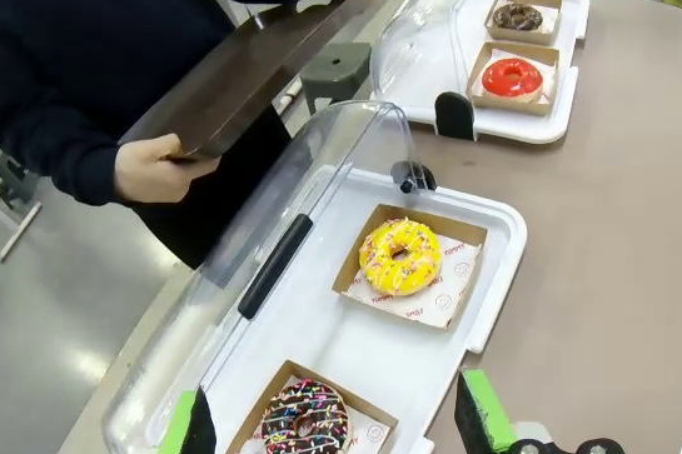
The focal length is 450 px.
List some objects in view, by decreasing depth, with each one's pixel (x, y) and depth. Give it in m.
1. gray stool: [337, 71], 1.660 m
2. dark chocolate donut: [516, 15], 0.681 m
3. brown cardboard box: [548, 55], 0.620 m
4. red frosted donut: [516, 78], 0.599 m
5. yellow frosted donut: [402, 257], 0.531 m
6. brown cardboard box: [458, 230], 0.507 m

